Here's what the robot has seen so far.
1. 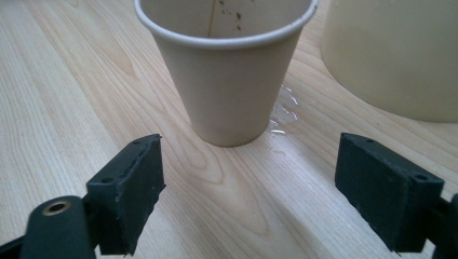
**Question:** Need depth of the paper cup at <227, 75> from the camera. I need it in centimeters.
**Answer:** 9.4cm.

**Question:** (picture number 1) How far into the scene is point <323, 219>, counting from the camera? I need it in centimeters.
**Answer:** 12.2cm.

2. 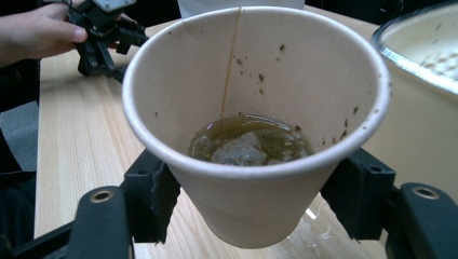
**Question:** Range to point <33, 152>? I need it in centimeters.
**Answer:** 134.0cm.

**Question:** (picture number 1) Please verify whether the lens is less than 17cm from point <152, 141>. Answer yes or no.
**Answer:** Yes.

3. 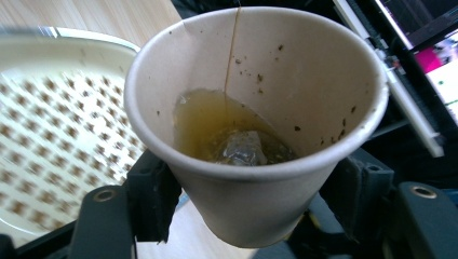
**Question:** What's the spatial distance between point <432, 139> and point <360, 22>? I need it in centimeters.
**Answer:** 75.9cm.

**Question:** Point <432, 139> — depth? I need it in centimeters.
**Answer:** 125.0cm.

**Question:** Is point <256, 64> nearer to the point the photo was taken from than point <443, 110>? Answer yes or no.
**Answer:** Yes.

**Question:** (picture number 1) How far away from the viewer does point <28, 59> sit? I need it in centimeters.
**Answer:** 20.6cm.

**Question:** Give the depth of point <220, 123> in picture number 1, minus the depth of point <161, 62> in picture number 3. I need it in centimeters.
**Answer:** 4.9cm.

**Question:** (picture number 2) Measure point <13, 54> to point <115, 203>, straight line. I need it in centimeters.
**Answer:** 42.2cm.

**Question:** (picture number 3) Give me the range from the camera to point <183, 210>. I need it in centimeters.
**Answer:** 29.1cm.

